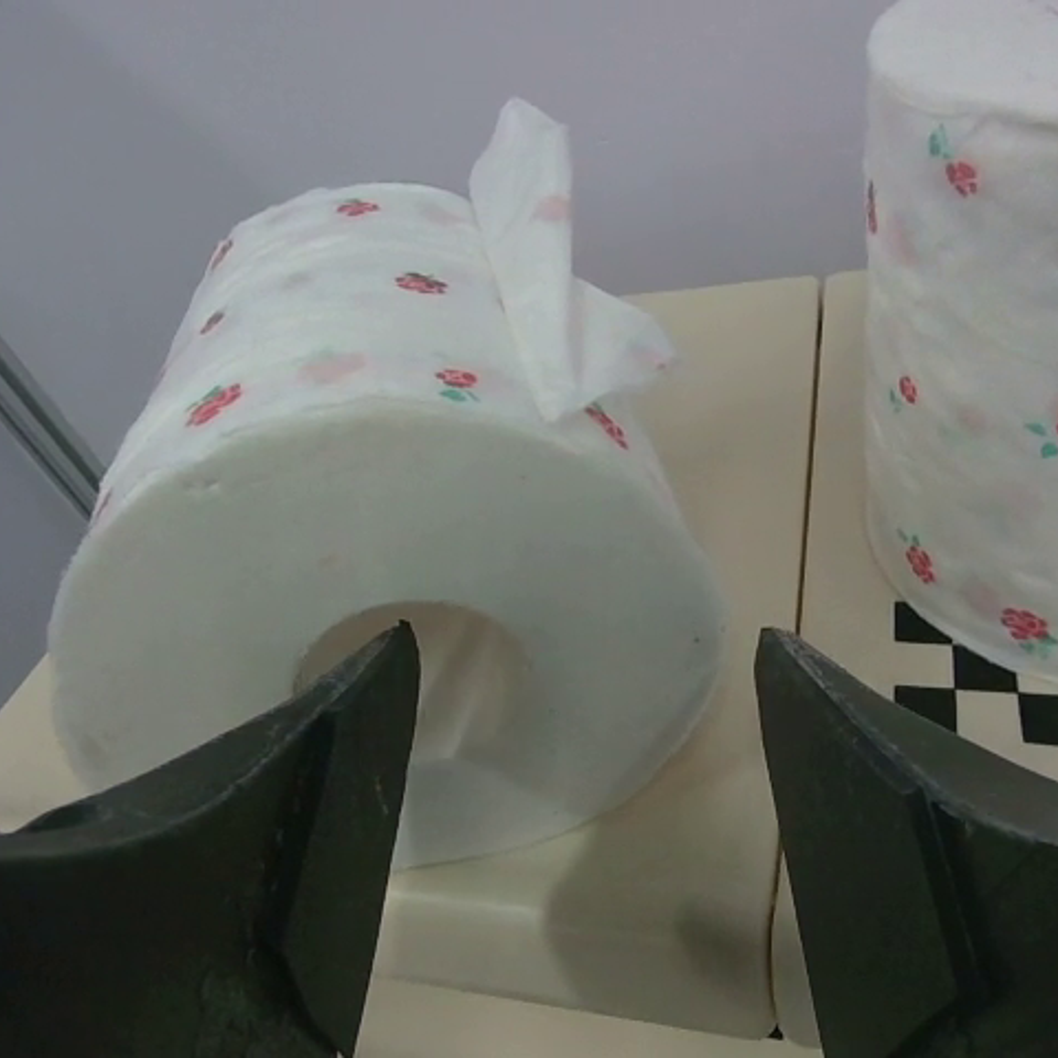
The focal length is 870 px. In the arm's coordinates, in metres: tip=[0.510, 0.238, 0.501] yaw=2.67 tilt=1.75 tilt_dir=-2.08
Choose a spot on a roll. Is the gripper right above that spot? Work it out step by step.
Roll: pixel (384, 430)
Where the gripper would land: (586, 651)
Error right in the image ≈ -0.016 m
Error up in the image ≈ -0.005 m (measured in the arm's xy plane; from this camera angle, the point appears above the landing spot)
Image right, in the arm's axes = (cos(yaw), sin(yaw)) = (cos(2.67), sin(2.67)) = (-0.891, 0.454)
Image up, in the arm's axes = (-sin(yaw), cos(yaw)) = (-0.454, -0.891)
Move = error right * image right + error up * image up = -0.016 * (-0.891, 0.454) + (-0.005) * (-0.454, -0.891) = (0.017, -0.003) m
Target = tip + move = (0.510, 0.238) + (0.017, -0.003) = (0.527, 0.235) m
Distance to move = sqrt(0.017^2 + (-0.003)^2) = 0.017 m
Lined up (within 0.02 m)? 0.017 < 0.02, so yes
